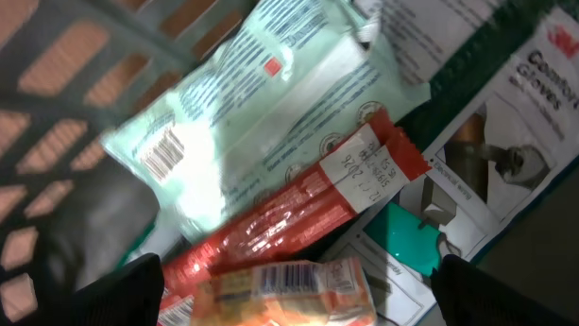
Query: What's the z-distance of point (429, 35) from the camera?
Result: around 0.135 meters
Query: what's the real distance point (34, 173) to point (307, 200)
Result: around 0.108 meters
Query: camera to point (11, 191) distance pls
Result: around 0.120 meters
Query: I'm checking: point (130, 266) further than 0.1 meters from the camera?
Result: no
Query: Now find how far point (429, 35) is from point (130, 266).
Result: around 0.145 meters
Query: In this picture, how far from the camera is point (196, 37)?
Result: around 0.123 meters
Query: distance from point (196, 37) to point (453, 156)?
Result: around 0.122 meters
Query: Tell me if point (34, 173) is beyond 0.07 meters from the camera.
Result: yes
